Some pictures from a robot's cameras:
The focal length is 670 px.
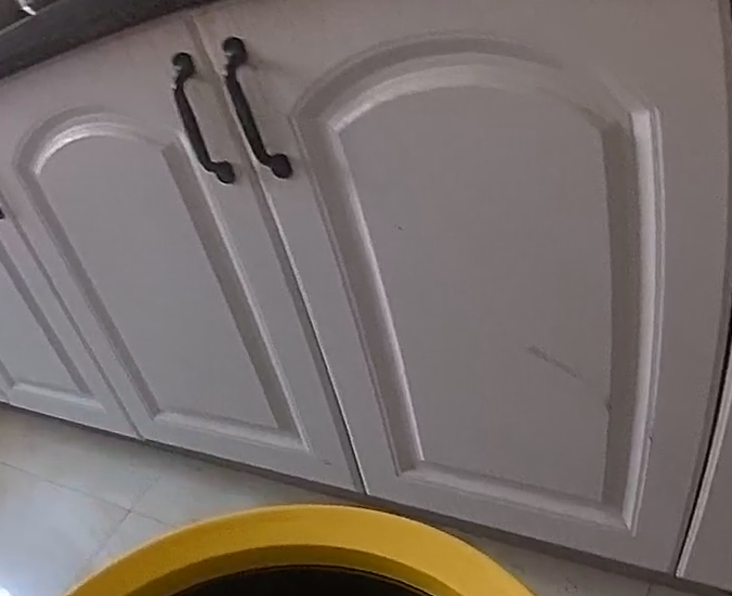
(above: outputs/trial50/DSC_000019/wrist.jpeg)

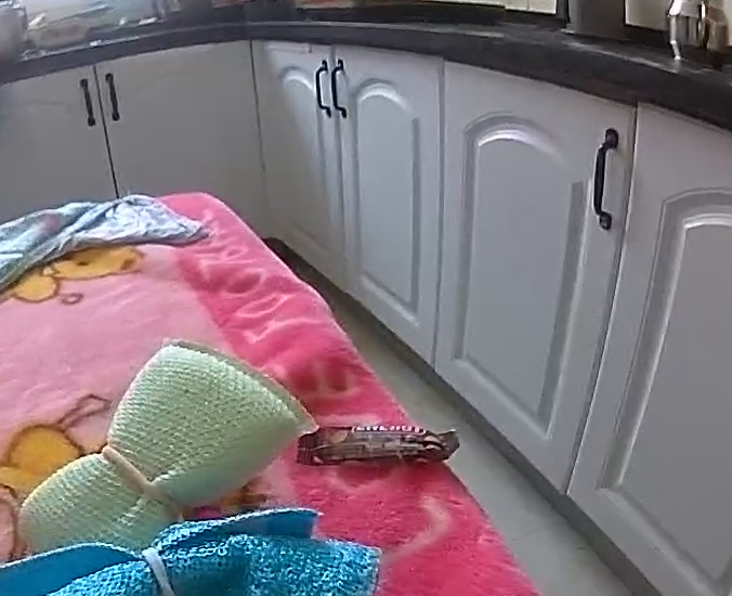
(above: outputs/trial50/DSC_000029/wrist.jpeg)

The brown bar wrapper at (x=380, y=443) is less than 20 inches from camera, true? Yes.
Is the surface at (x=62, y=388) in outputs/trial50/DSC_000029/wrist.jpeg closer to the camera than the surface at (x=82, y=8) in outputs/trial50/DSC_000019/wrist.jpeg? Yes.
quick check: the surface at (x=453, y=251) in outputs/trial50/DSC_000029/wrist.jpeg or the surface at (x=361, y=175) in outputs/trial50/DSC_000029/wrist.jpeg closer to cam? The surface at (x=453, y=251) in outputs/trial50/DSC_000029/wrist.jpeg.
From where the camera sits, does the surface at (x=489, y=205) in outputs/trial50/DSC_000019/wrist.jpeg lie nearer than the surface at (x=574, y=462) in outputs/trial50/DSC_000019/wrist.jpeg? Yes.
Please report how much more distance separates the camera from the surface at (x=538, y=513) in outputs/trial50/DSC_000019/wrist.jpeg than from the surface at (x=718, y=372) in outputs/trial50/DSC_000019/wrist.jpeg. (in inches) 7.7 inches.
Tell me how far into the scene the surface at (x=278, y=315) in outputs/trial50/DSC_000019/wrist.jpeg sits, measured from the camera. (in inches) 26.7 inches.
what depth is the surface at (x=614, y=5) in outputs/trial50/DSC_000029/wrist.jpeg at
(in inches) 48.2 inches.
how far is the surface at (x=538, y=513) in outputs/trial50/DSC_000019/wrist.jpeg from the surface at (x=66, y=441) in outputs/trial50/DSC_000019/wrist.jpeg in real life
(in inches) 36.5 inches.
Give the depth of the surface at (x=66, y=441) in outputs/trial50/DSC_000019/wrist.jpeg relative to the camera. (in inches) 46.5 inches.
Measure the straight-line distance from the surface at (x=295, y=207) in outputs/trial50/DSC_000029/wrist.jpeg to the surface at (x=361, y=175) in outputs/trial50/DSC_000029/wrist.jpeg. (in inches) 15.9 inches.
